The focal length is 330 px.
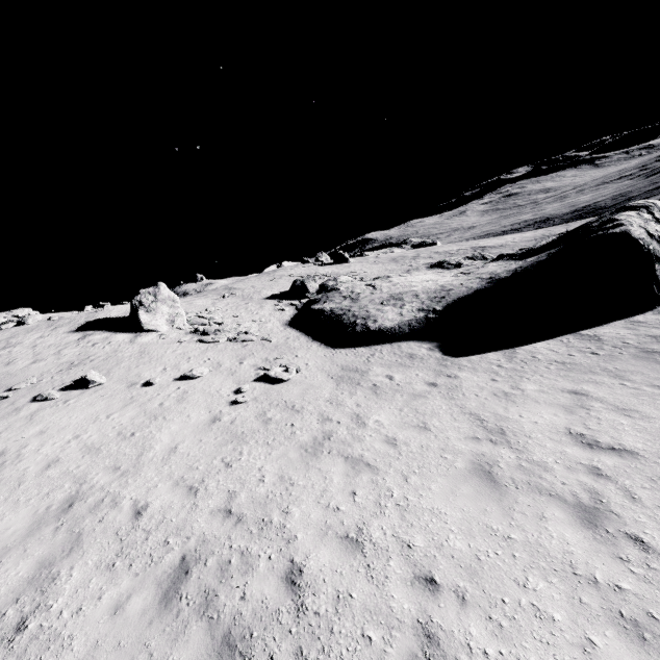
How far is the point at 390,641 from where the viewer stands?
4.05 metres

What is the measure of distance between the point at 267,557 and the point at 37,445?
925cm

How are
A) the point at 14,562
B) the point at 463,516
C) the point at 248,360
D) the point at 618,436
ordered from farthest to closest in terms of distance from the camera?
the point at 248,360 → the point at 618,436 → the point at 14,562 → the point at 463,516

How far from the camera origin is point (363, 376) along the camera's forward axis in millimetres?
13814

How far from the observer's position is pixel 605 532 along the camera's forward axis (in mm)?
5076

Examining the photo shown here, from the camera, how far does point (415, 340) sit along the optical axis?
60.2 ft

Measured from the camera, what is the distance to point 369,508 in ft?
20.7

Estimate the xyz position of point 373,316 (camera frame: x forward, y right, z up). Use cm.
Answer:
(1979, 258, 76)

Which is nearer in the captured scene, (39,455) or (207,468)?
(207,468)

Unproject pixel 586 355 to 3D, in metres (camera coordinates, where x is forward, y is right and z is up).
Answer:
(12.73, 9.84, -0.99)

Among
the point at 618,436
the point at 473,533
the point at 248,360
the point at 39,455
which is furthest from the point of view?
the point at 248,360

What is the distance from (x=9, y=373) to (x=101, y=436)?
10.5 m

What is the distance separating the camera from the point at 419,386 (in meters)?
12.0

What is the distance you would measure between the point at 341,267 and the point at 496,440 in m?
51.3

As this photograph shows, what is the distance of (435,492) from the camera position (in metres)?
6.47

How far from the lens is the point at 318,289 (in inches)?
1313

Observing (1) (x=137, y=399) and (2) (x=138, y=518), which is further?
(1) (x=137, y=399)

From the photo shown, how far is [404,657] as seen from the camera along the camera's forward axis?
3863 millimetres

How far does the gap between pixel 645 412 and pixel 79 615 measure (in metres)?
12.2

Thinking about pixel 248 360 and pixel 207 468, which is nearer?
pixel 207 468

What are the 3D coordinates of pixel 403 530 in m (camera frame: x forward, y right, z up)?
(5.68, 1.26, -3.43)

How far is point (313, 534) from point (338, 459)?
231 cm

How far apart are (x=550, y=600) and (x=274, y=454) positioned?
6202 mm
